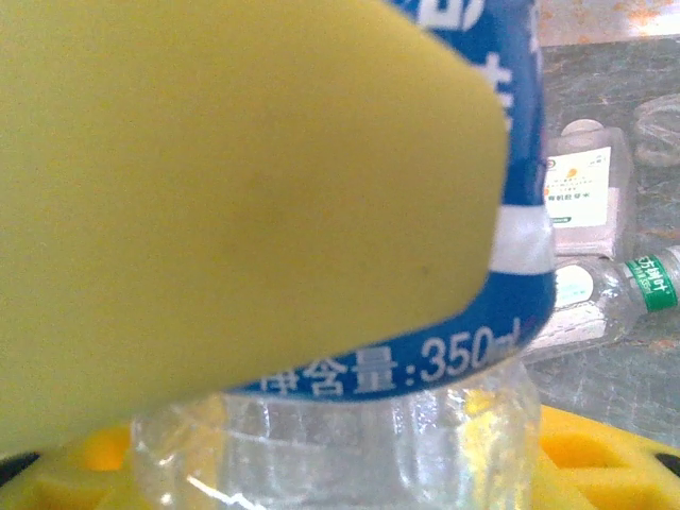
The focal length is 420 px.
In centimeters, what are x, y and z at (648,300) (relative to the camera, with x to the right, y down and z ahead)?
(21.3, 3.4, 28.8)

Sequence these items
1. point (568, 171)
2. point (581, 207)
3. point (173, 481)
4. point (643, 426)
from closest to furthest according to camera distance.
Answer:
point (173, 481) < point (643, 426) < point (581, 207) < point (568, 171)

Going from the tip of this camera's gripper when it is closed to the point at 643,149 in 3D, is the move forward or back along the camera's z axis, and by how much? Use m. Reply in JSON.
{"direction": "forward", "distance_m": 0.265}

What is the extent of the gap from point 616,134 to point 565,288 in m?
0.17

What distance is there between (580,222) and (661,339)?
103 millimetres

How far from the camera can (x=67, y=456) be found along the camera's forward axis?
63mm

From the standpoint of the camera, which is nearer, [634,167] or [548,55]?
[634,167]

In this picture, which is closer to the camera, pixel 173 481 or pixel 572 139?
pixel 173 481

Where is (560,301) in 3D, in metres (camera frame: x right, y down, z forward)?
(0.158, 0.036, 0.301)

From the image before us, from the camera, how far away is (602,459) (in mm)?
62

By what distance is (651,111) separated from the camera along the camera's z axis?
0.35m

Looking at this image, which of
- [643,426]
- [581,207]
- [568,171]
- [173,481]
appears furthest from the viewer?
[568,171]

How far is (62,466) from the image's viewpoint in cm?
6.0

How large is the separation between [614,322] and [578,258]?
0.173ft

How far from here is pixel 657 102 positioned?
355 mm

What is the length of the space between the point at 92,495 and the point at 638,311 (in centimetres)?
34.0

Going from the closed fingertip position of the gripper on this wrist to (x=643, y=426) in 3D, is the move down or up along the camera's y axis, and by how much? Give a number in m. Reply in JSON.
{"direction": "down", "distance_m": 0.084}

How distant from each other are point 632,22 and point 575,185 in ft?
0.94

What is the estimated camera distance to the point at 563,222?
0.34 m

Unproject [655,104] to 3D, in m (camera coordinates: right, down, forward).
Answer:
(0.267, -0.126, 0.354)

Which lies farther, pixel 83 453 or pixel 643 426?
pixel 643 426

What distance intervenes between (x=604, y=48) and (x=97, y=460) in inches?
25.37

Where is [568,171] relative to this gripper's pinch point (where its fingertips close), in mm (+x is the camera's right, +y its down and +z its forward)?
(202, -107, 277)

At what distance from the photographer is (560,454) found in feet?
0.23

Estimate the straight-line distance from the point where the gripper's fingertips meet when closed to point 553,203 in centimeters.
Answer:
33.2

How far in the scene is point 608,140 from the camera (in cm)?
36.6

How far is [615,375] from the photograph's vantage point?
1.000 ft
